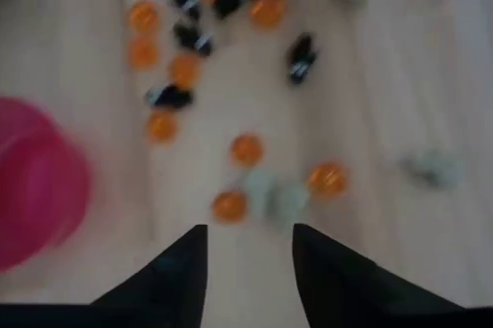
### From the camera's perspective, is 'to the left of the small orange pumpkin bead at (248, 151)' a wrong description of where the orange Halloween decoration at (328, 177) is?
yes

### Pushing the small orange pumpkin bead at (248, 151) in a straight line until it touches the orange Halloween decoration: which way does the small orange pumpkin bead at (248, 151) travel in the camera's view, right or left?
right

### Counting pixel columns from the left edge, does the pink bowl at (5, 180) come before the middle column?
yes

